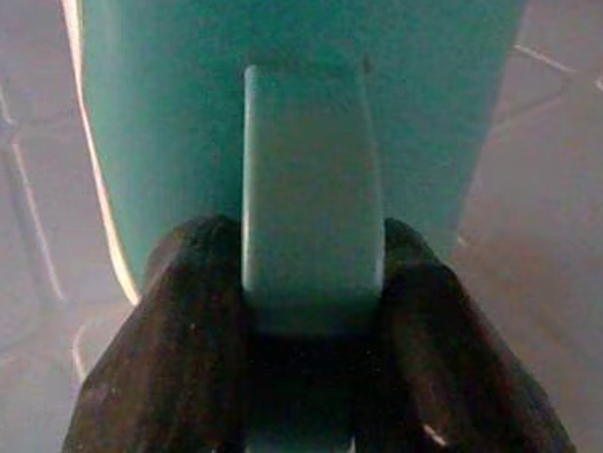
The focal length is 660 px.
<question>How far back from the lens is the spot at pixel (241, 427)? [inches]</question>
<answer>2.4</answer>
<question>How far off is the spot at pixel (322, 114) from whoever took this picture? [inches]</question>
<answer>3.1</answer>
<question>Looking at this photo, would you say the spot at pixel (13, 400) is nearer to the camera than the spot at pixel (254, 55)? Return a boolean.</question>
<answer>False</answer>
<question>Tell me the distance from the viewpoint to the spot at pixel (277, 162). [inches]</question>
<answer>2.9</answer>
<question>The spot at pixel (343, 262): more than 4in from the lens or not? Return a boolean.</question>
<answer>False</answer>
<question>How far does the spot at pixel (275, 392) lie from the point of view of this shot? [inches]</question>
<answer>3.0</answer>
<question>Between the spot at pixel (277, 162) and the spot at pixel (241, 427), what's the distance? [inches]</question>
<answer>1.1</answer>
